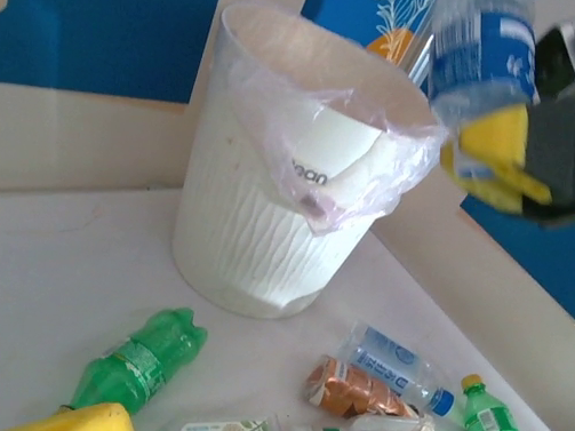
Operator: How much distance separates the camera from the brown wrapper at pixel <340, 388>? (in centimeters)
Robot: Depth: 48.6 cm.
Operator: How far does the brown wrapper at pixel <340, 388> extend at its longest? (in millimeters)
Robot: It's about 111 mm long.
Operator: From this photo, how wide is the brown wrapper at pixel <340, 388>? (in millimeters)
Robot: roughly 47 mm
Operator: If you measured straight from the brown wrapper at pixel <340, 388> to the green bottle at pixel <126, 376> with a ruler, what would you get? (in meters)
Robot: About 0.212 m, straight-line.
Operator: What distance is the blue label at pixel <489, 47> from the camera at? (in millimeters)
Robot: 257 mm or so.
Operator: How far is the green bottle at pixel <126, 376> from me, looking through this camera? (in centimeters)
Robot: Around 38.5 cm.
